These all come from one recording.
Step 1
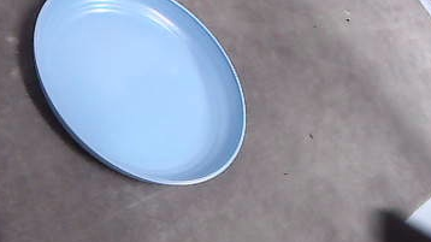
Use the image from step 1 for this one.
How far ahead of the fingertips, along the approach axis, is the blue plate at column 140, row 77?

About 34 cm, forward only.

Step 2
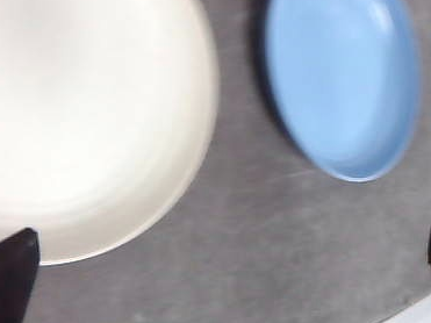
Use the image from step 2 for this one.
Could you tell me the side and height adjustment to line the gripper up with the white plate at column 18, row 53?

12 cm left and 0 cm up, then it's aligned.

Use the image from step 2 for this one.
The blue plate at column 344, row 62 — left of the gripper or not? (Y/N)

N.

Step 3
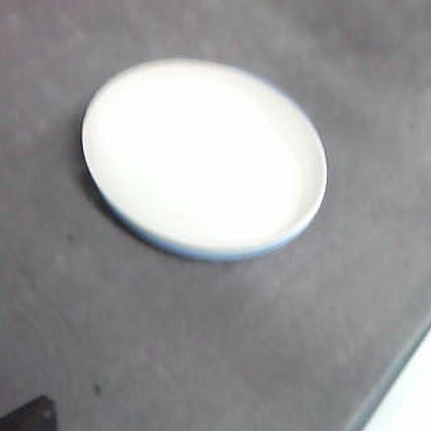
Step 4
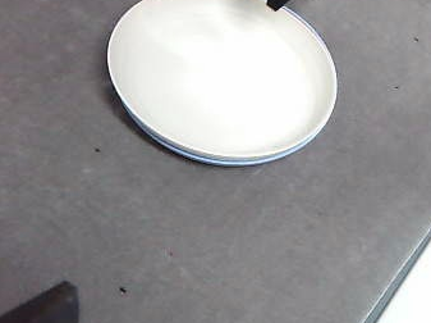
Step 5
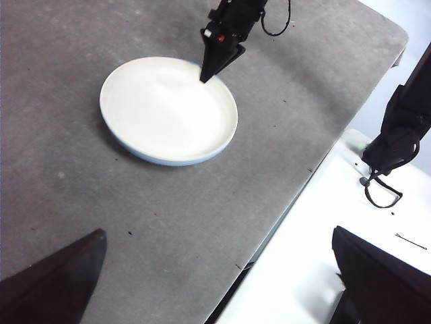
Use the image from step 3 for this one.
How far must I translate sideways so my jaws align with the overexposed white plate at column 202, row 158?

7 cm left.

